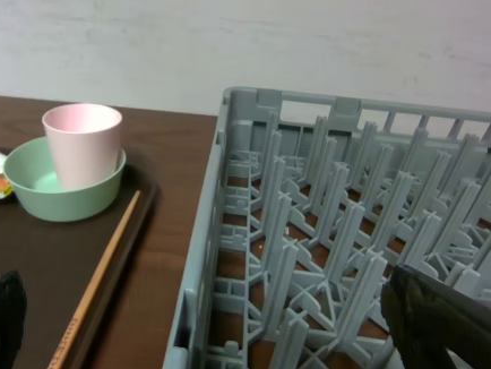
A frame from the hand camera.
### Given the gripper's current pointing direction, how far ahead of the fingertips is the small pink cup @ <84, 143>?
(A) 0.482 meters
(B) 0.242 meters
(B) 0.242 meters

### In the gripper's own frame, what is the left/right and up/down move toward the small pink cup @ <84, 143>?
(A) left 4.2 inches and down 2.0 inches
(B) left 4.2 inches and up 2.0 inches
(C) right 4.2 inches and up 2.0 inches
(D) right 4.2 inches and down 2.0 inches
(A) left 4.2 inches and down 2.0 inches

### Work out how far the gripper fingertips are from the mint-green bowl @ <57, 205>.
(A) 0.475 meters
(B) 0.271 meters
(B) 0.271 meters

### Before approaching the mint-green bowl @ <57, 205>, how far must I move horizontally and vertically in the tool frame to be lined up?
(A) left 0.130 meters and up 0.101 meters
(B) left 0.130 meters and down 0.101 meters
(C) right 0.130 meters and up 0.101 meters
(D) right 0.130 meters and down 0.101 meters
(B) left 0.130 meters and down 0.101 meters

